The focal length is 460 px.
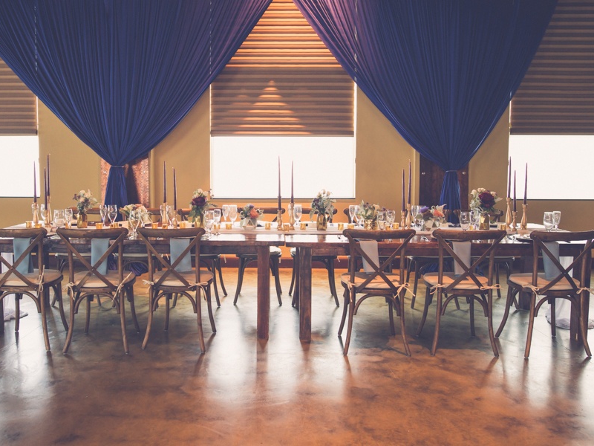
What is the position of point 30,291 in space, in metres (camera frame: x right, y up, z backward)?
(-1.89, -0.49, -3.23)

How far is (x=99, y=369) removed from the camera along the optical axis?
9.16ft

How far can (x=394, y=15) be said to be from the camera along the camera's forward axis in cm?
556

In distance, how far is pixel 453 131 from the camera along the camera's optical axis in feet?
18.5

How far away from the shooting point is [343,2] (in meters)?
5.56

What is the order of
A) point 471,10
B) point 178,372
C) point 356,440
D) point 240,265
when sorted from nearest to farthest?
1. point 356,440
2. point 178,372
3. point 240,265
4. point 471,10

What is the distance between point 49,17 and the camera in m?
5.49

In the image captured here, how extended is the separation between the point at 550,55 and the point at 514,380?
15.4 feet

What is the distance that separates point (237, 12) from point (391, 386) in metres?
4.76

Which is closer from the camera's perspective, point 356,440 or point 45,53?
point 356,440

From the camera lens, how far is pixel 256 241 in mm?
3199

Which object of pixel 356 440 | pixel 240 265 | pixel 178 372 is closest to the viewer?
pixel 356 440

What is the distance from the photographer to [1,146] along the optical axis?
5.99 meters

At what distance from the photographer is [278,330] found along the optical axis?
11.7 ft

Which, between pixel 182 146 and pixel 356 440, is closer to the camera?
pixel 356 440

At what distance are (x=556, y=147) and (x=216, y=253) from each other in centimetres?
498

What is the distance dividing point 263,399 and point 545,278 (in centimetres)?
217

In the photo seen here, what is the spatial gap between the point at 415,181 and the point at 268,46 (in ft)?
8.34

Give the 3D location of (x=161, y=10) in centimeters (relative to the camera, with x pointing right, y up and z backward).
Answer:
(-164, 258, -555)

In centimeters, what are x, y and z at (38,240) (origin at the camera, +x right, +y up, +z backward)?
(-168, -11, -297)

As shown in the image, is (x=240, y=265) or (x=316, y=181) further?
(x=316, y=181)

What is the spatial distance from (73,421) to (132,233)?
1661 millimetres

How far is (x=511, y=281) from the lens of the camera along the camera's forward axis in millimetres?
3321
